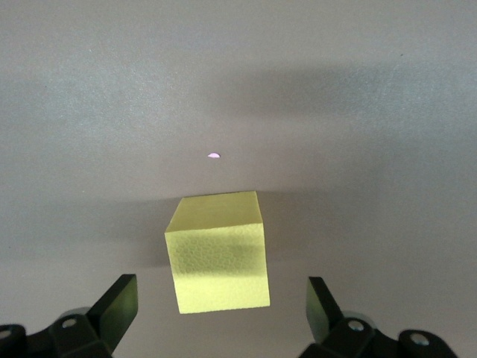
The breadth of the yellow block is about 5.9 centimeters.
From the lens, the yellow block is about 17.5 centimeters away.
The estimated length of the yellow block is 8.3 centimeters.
